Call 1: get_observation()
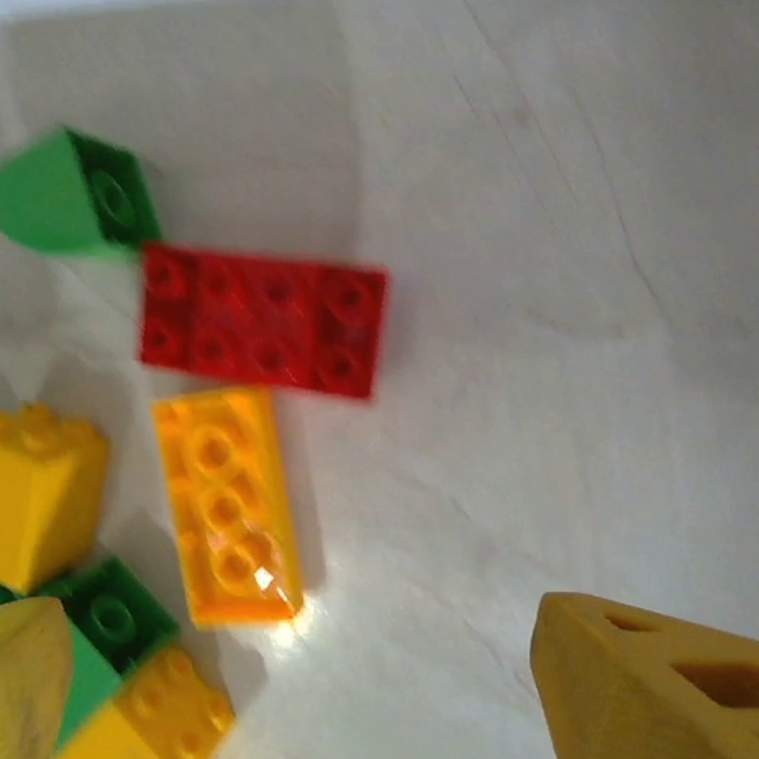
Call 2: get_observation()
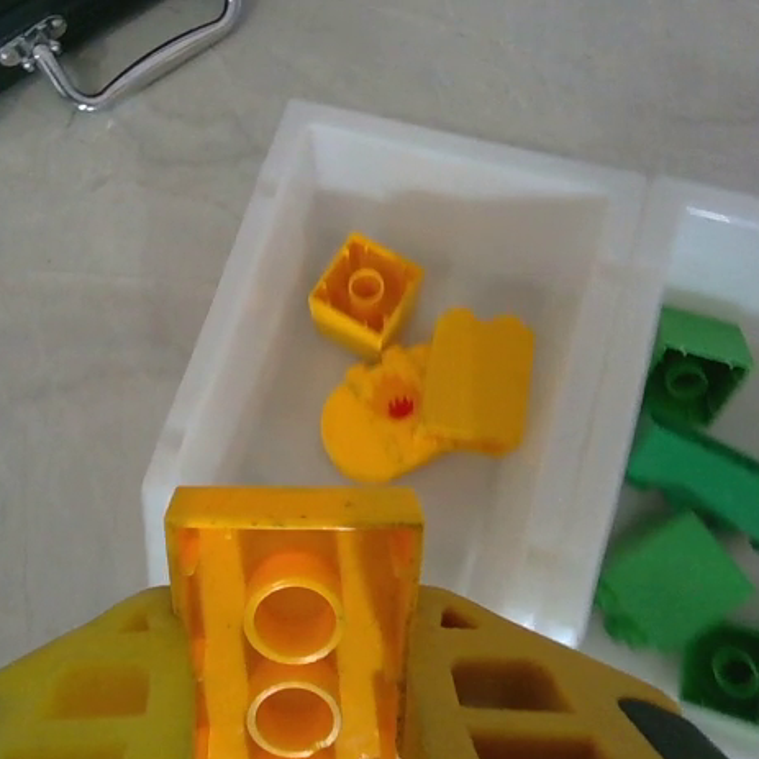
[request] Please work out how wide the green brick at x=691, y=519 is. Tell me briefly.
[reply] About 48 millimetres across.
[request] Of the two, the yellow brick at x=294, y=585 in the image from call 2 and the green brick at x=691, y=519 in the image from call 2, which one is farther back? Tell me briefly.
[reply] The green brick is further away.
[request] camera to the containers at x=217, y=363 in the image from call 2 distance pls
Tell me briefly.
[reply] Around 204 millimetres.
